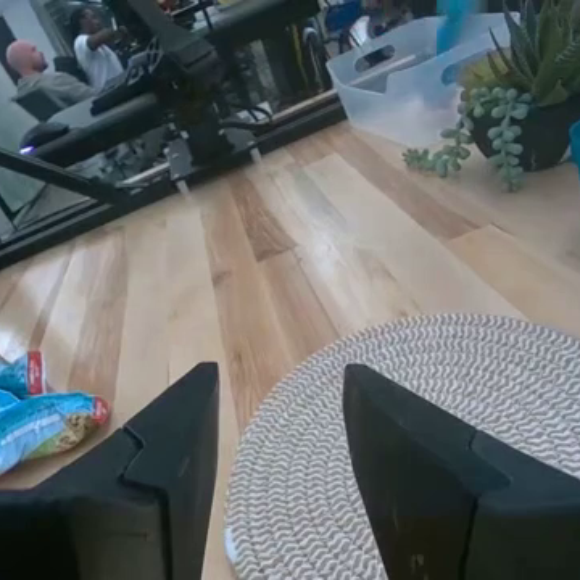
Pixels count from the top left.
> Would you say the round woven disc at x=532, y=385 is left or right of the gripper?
Horizontally, the round woven disc at x=532, y=385 is offset from the gripper to the right.
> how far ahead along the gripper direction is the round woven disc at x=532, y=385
The along-axis distance from the fingertips to the round woven disc at x=532, y=385 works out to 4.6 inches.
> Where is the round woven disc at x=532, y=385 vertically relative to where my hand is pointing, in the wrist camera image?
On the wrist cam picture, the round woven disc at x=532, y=385 is away from where the fingers aim, vertically, by 2.7 inches down.
